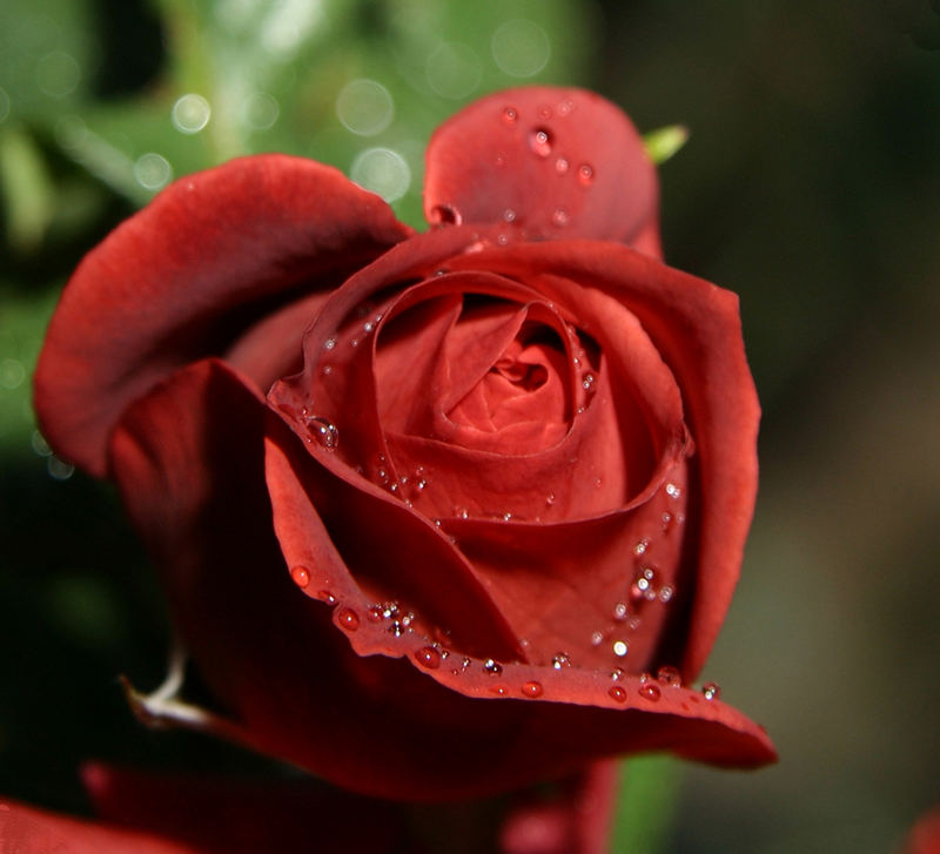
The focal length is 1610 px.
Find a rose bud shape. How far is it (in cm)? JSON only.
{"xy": [429, 452], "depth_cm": 12.9}
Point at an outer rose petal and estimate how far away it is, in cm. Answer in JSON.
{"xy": [705, 399], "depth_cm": 13.6}
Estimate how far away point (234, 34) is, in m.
0.203
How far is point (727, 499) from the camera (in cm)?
13.5
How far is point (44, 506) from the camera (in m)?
0.199
